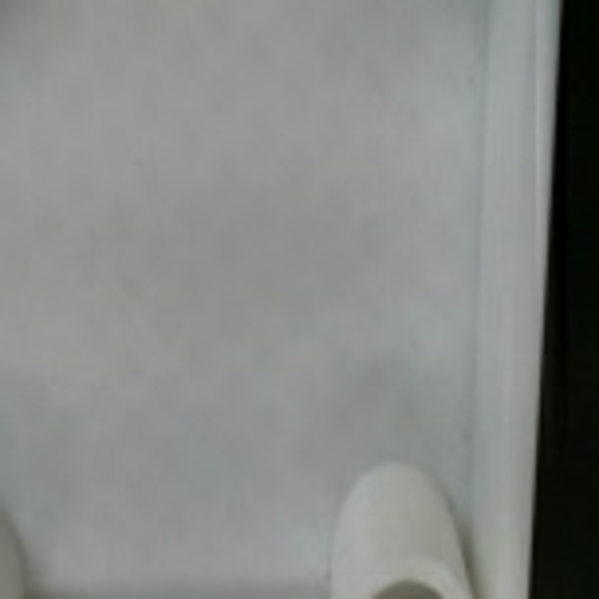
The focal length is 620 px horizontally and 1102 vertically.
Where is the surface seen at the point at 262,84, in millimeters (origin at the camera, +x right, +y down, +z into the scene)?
(-9, -27, 143)

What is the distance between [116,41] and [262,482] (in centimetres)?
6.9

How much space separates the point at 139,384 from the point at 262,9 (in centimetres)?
5.9

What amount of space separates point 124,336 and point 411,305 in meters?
0.071

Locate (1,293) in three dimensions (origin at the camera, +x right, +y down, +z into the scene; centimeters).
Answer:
(-7.3, -0.1, 15.1)

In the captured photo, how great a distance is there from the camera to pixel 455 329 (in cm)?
15.1

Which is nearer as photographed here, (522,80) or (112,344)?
(522,80)

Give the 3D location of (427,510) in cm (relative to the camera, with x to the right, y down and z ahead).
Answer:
(3.0, 2.8, 14.7)

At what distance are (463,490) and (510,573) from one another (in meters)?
0.023

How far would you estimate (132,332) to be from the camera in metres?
0.153

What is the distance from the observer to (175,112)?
0.144 m

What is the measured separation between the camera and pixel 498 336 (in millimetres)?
143

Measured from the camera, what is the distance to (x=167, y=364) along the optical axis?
0.154 m

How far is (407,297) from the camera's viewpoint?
5.90 inches

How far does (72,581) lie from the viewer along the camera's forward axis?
0.537ft

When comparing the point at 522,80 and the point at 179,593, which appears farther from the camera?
the point at 179,593

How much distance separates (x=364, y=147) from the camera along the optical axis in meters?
0.144

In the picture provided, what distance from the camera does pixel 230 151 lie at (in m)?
0.145

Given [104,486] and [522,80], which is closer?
[522,80]

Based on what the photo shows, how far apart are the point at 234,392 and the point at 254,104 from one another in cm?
4.0
